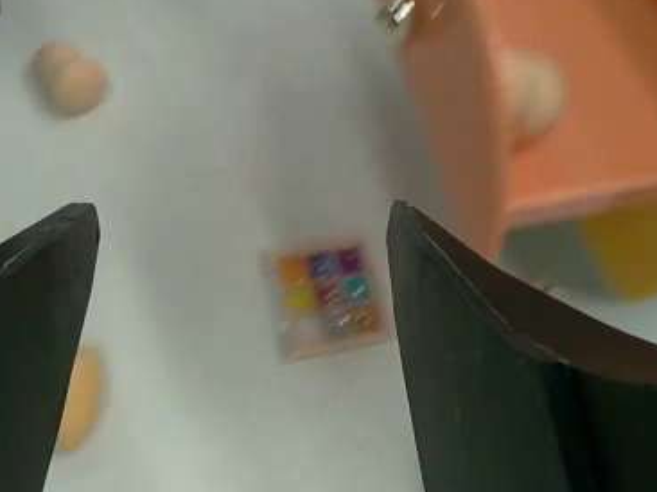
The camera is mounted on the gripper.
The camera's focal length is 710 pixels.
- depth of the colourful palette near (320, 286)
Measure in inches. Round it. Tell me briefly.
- The colourful palette near (320, 286) appears at a camera distance of 17 inches.
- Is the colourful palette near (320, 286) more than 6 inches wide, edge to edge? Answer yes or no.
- No.
